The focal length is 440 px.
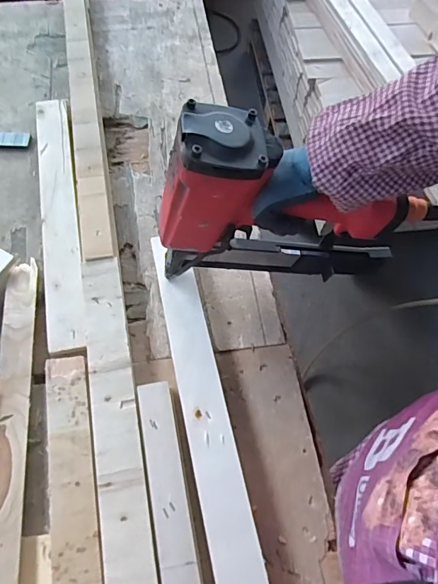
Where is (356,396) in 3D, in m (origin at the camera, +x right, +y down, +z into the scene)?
(0.362, 0.276, 1.197)

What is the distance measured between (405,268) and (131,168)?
95.0 cm

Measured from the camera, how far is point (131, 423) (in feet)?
1.600

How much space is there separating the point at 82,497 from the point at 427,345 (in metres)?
1.071

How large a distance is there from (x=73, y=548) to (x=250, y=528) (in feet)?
0.586

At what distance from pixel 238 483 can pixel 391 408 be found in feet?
2.760

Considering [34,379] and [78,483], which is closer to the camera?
[78,483]

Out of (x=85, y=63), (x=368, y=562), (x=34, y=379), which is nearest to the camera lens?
(x=368, y=562)

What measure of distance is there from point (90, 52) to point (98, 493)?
2.306 feet

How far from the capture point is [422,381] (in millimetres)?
1226

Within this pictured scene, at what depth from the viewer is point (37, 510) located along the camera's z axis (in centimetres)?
47.1

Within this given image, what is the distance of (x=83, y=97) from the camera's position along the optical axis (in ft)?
2.285

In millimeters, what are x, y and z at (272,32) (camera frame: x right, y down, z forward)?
(170, -829, 1399)

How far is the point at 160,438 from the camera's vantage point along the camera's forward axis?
1.588ft

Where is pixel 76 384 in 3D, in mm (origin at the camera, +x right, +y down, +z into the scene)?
(-169, 110, 513)

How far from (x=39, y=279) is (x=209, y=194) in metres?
0.314

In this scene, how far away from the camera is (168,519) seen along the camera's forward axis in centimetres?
44.9

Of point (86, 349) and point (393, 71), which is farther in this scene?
point (393, 71)

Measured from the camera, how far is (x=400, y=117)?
0.339m

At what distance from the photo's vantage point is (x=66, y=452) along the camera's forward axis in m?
0.477

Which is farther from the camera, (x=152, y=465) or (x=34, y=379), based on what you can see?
(x=34, y=379)

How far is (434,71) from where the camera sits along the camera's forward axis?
13.27 inches

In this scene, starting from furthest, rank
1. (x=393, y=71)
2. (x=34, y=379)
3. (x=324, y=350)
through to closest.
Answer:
(x=324, y=350)
(x=393, y=71)
(x=34, y=379)
